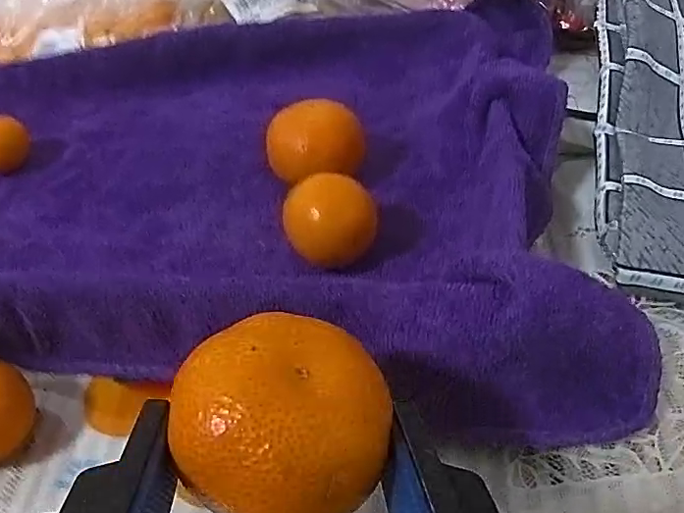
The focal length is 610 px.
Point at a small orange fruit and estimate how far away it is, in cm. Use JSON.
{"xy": [281, 408], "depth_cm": 10.1}
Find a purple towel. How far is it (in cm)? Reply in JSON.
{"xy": [139, 235], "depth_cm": 24.3}
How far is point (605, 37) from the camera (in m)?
0.255
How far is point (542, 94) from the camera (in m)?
0.205
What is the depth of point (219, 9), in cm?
36.2
